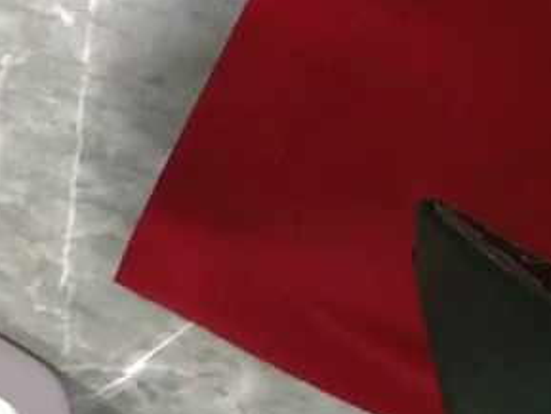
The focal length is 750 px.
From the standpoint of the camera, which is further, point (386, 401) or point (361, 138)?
point (386, 401)

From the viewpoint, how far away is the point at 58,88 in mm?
177

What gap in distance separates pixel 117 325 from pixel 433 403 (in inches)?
3.47

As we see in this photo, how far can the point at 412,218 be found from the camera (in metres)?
0.164

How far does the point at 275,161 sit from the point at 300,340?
0.163 ft

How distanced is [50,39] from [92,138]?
2.7 centimetres

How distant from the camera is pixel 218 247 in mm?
181

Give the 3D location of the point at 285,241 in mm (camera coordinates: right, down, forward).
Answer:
(2, 8, 175)

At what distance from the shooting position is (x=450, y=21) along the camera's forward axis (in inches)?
5.52

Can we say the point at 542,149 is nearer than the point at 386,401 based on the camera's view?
Yes

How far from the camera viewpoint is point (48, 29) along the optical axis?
168 mm

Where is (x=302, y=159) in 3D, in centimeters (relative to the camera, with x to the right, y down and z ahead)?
(0.6, -1.1, 16.4)

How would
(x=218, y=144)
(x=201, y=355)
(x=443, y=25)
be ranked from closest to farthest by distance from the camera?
(x=443, y=25)
(x=218, y=144)
(x=201, y=355)

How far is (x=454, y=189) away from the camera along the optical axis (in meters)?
0.159

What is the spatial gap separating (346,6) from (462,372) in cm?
7.0

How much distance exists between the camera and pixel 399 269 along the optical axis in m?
0.171

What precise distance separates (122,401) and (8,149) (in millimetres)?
88

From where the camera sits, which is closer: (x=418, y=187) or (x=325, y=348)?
(x=418, y=187)

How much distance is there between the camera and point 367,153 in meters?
0.159

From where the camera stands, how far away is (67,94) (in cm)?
17.7

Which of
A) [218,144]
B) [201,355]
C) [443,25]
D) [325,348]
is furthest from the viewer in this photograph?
[201,355]

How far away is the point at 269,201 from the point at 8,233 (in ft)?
0.271

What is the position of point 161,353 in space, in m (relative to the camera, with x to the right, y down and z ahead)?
(-0.033, 0.041, 0.217)
